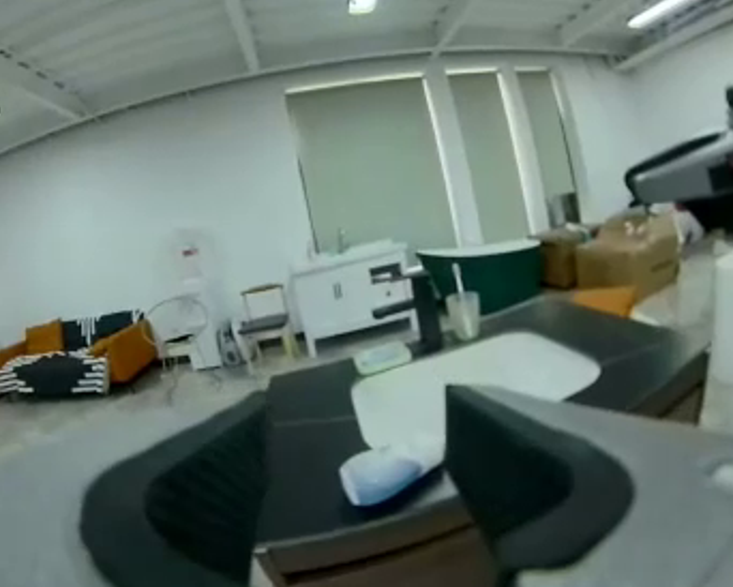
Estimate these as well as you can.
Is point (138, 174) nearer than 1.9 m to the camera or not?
No.

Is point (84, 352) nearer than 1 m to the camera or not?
No.

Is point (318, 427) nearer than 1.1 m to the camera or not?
Yes.

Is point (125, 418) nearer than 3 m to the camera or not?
Yes.

